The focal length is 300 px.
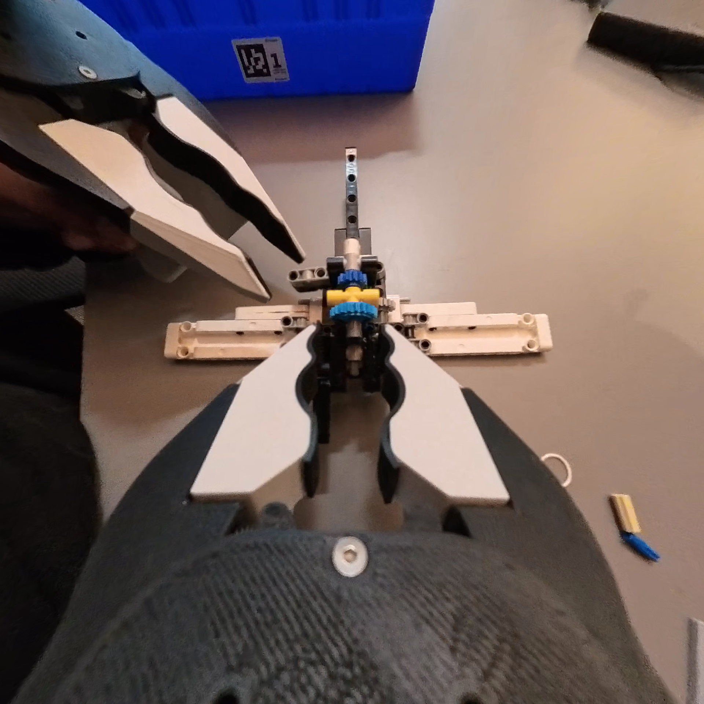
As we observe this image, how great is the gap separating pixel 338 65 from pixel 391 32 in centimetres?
4.7

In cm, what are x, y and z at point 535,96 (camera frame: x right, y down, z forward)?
(16.6, -23.0, 26.6)

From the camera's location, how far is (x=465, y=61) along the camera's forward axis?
287mm

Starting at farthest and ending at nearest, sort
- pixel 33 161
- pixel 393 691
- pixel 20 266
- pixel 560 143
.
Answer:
1. pixel 560 143
2. pixel 20 266
3. pixel 33 161
4. pixel 393 691

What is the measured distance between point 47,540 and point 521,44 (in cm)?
51.7

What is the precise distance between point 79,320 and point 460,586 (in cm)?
33.0

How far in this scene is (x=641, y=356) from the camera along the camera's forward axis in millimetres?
180

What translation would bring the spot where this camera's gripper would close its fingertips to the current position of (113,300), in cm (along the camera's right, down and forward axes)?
(-16.5, -2.1, 5.2)

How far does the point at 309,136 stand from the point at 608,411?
302mm

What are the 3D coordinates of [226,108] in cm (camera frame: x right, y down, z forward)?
(-11.6, -22.5, 27.3)

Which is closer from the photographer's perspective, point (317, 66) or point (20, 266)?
point (20, 266)

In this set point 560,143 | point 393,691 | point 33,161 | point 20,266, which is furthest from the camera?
point 560,143

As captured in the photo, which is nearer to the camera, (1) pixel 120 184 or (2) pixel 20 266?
(1) pixel 120 184

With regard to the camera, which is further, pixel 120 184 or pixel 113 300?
pixel 113 300

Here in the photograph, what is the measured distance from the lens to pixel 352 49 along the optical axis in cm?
24.1

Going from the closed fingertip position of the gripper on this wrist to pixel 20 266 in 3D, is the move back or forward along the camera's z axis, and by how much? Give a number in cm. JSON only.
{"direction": "forward", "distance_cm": 3.8}

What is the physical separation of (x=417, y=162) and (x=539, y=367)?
7.37 inches

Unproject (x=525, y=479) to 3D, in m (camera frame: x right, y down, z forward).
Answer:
(0.039, 0.029, 0.066)

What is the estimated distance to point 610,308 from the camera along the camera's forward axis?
192 millimetres

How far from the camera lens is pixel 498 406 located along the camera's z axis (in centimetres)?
17.3

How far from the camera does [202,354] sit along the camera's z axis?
0.181 m

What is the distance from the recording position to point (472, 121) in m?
0.258

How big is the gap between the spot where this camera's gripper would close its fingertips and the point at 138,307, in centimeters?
15.5

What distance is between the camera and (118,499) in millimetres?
161

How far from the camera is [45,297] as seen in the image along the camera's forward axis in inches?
9.68

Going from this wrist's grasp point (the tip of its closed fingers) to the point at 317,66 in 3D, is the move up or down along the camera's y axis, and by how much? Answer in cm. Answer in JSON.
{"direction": "up", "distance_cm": 22.9}

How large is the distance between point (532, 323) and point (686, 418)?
3.79 inches
